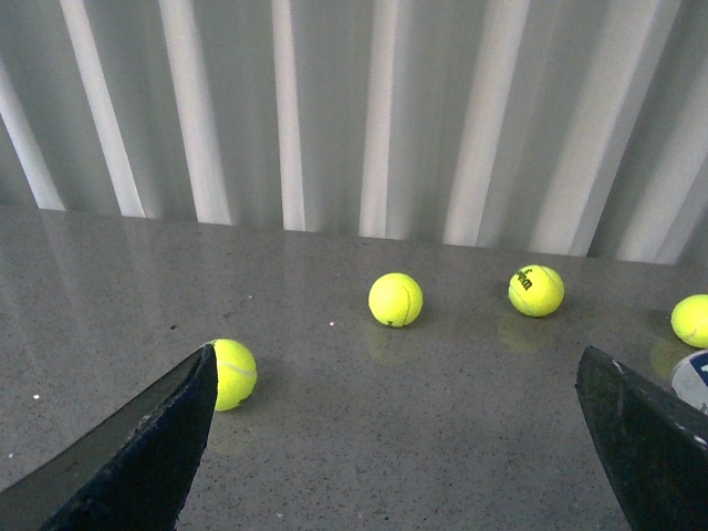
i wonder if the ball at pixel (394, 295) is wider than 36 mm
yes
